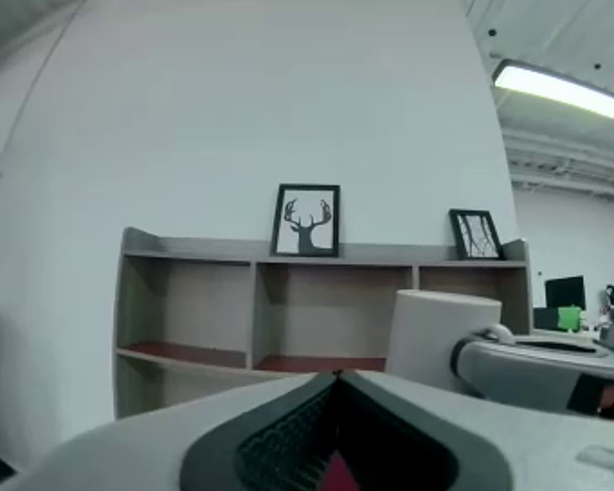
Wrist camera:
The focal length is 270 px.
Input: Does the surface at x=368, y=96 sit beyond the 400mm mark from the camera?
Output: Yes
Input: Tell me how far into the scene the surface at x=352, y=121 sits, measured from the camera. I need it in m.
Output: 0.701
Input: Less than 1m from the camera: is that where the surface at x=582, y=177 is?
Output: No
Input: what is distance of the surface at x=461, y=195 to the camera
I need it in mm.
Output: 629
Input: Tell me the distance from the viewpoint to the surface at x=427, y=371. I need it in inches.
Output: 6.0
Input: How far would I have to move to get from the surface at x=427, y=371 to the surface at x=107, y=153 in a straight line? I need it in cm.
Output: 103.3
